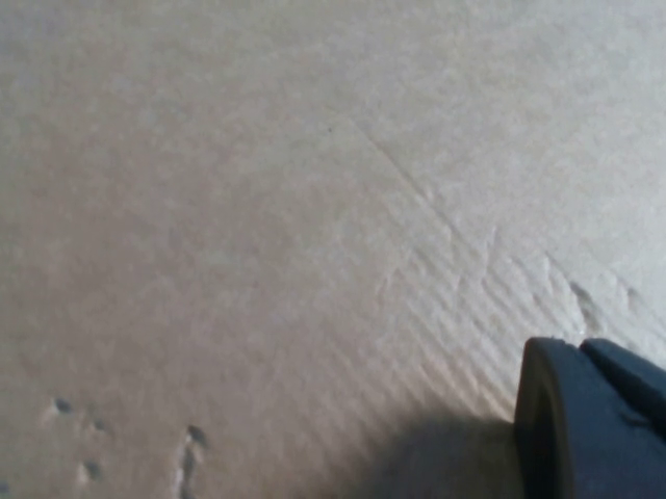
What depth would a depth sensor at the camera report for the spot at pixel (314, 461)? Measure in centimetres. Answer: 10.8
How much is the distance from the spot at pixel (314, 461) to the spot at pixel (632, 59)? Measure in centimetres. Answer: 15.2
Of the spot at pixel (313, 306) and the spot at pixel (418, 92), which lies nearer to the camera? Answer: spot at pixel (313, 306)
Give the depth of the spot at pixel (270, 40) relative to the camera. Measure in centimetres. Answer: 15.7
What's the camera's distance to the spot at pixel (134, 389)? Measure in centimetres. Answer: 10.7
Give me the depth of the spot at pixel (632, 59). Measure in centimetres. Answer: 18.6
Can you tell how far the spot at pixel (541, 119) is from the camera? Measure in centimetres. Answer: 16.3
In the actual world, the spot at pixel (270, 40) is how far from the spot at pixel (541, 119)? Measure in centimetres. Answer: 7.2
